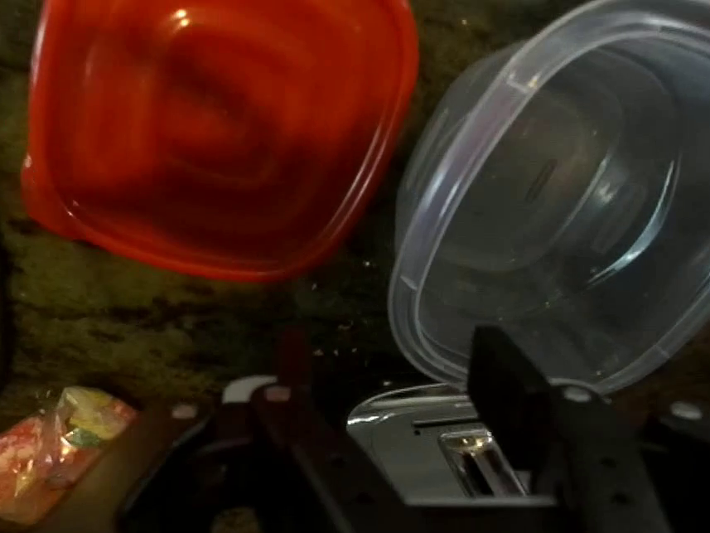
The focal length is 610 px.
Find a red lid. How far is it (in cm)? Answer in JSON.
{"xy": [221, 142], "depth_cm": 27.4}
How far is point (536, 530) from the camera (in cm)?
9.0
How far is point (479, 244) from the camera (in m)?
0.32
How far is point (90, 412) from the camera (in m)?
0.32
